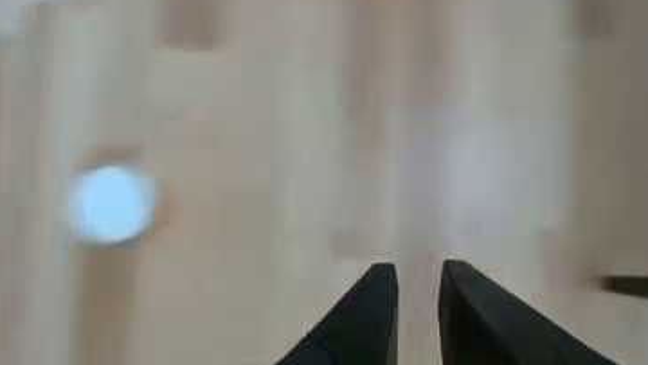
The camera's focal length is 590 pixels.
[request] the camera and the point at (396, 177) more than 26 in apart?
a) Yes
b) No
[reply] b) No
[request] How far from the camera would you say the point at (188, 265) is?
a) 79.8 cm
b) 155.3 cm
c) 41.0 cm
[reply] c) 41.0 cm
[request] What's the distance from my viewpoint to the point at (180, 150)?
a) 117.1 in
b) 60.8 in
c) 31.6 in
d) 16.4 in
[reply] d) 16.4 in
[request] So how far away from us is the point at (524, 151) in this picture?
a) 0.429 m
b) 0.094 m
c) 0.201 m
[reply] a) 0.429 m
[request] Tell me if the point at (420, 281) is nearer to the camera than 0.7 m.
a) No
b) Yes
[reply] b) Yes
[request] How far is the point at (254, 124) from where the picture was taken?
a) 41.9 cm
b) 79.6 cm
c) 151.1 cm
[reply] a) 41.9 cm
